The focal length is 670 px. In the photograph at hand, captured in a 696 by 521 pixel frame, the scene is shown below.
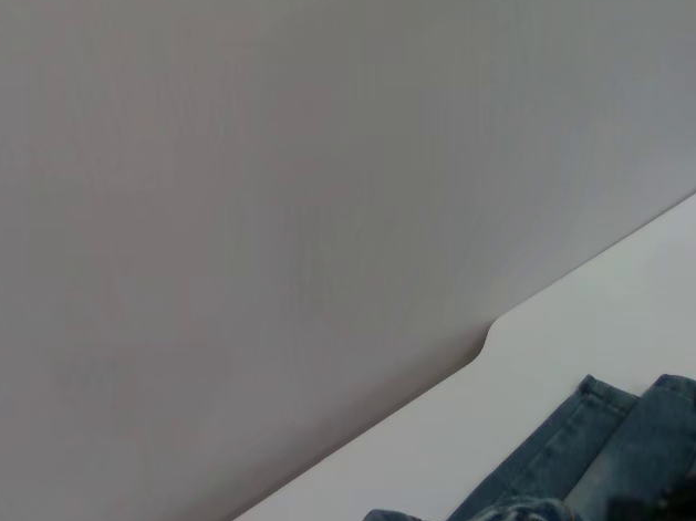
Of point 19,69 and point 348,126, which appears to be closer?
point 19,69

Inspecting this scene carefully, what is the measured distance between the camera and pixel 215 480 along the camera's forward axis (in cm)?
47.5

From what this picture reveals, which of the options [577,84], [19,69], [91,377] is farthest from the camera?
[577,84]

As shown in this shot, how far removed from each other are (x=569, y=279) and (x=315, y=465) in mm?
286

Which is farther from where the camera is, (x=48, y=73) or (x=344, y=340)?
(x=344, y=340)

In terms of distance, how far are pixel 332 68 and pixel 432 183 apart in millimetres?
124

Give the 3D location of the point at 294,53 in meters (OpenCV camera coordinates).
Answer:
(-0.028, -0.109, 0.357)

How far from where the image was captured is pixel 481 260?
0.540 m

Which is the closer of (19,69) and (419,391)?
(19,69)

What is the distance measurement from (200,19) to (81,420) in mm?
232

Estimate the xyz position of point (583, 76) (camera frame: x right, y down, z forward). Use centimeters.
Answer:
(17.5, -13.7, 50.7)

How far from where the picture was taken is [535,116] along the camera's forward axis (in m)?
0.496

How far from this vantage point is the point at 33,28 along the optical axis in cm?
28.1

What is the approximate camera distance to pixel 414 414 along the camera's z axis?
1.712ft

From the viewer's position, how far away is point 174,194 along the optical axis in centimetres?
35.3

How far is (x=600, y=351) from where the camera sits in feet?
1.810

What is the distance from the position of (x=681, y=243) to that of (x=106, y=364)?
53.0 cm

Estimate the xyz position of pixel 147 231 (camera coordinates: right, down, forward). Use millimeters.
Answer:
(-105, -15, 355)

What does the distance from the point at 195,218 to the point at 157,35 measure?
9.8 centimetres

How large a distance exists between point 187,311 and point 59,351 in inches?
2.81

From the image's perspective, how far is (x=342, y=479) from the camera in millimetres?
482

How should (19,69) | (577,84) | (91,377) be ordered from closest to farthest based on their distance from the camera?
1. (19,69)
2. (91,377)
3. (577,84)

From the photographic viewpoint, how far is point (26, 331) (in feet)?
1.124
